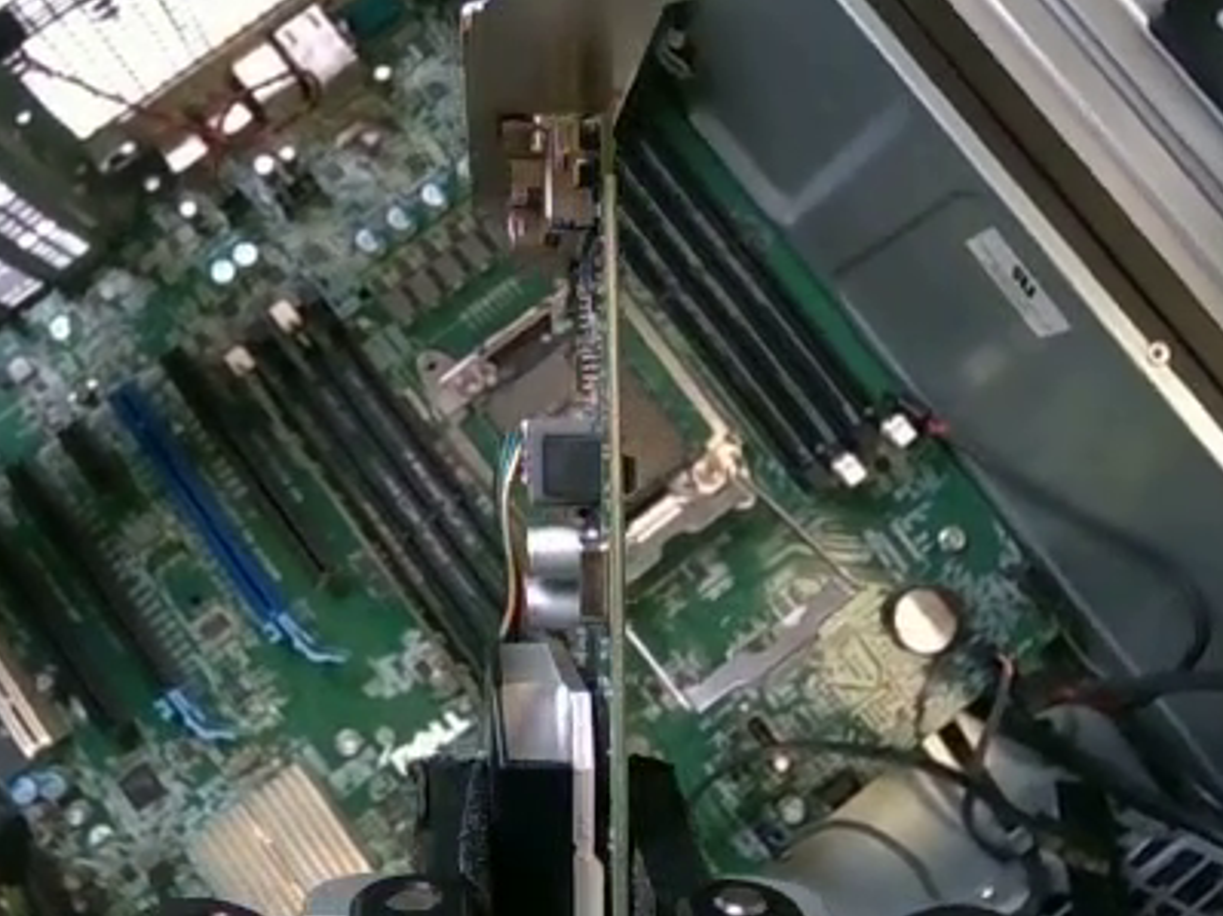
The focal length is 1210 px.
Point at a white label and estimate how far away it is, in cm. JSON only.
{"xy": [994, 255], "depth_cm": 29.2}
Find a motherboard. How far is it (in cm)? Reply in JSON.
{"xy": [170, 540], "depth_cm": 39.3}
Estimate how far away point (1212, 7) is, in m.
0.430
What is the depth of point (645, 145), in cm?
40.8
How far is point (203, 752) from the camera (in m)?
0.383
